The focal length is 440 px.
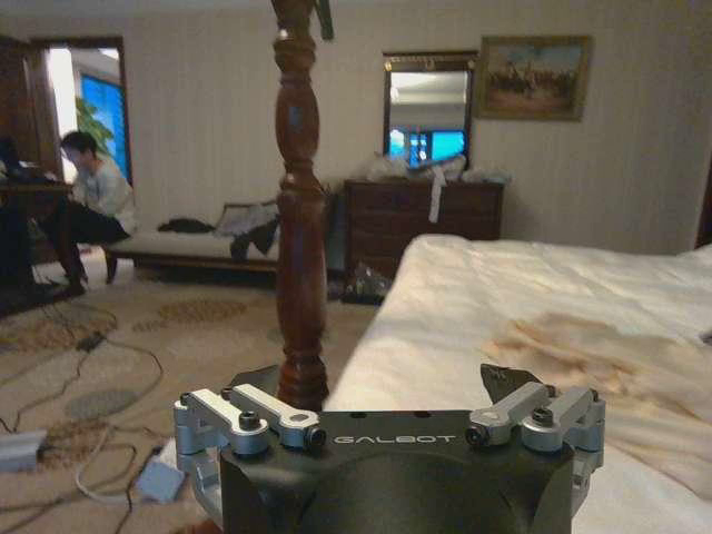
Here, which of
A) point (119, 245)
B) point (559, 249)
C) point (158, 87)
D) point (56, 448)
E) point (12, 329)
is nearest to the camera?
point (56, 448)

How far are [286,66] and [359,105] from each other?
3.157 meters

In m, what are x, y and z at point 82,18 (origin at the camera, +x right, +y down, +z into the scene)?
(-2.527, -2.338, 3.987)

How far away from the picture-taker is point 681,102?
10.958 feet

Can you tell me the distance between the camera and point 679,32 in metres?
3.259

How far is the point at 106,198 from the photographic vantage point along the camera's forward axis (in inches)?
127.08

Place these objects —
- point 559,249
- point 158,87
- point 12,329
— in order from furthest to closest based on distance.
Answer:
point 158,87 > point 12,329 > point 559,249

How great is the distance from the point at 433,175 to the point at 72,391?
2.575m

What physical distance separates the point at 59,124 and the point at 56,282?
204.0 centimetres

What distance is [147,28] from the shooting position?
12.798 ft

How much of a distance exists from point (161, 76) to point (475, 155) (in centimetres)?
290.1

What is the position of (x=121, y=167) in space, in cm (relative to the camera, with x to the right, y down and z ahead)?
(-242.3, -108.2, 446.4)

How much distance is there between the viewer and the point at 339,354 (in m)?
2.252

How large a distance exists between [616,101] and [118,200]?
3.921m

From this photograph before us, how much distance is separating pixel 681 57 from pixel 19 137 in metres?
5.586

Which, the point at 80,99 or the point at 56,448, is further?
the point at 80,99

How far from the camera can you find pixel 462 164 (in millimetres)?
3311

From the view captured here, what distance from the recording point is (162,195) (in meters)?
4.169

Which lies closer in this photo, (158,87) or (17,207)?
(17,207)

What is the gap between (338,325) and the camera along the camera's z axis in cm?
271.6

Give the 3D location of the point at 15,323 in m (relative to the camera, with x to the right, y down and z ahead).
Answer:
(-2.012, 0.296, 2.545)

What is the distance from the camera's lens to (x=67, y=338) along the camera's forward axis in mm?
2334

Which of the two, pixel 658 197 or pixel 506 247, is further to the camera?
pixel 658 197
